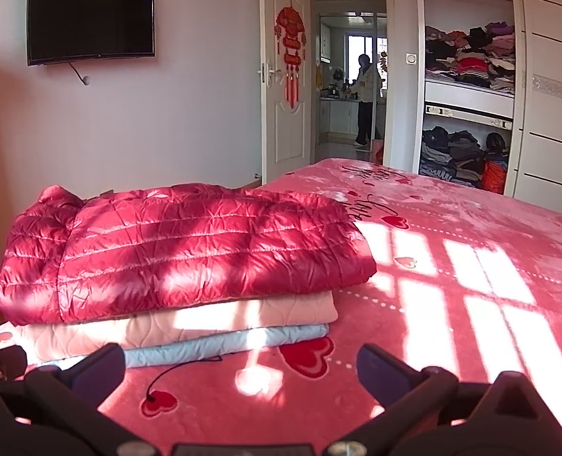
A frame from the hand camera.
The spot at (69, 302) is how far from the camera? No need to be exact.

0.3m

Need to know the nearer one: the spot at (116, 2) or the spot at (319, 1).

the spot at (116, 2)

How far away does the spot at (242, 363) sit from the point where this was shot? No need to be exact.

0.4m

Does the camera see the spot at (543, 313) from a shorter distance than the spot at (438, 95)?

yes

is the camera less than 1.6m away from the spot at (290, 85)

no

